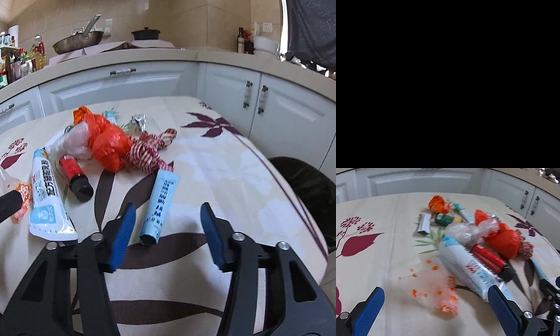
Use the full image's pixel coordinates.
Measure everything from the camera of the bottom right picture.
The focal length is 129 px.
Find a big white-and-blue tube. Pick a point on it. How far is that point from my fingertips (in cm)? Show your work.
Where the fingertips would meet: pixel (435, 286), depth ~ 13.1 cm
Big white-and-blue tube: pixel (467, 271), depth ~ 14.1 cm
Forward = object depth - fingertip depth = 14.1 - 13.1 = 1.0 cm
Right of the fingertips ~ 3.6 cm
Down from the fingertips ~ -1.4 cm
Distance = sqrt(forward**2 + right**2 + down**2) = sqrt(1.0**2 + 3.6**2 + (-1.4)**2) = 4.0 cm
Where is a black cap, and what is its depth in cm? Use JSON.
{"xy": [507, 273], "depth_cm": 14.9}
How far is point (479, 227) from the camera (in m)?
0.174
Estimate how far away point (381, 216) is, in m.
0.273
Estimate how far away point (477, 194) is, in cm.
84.6
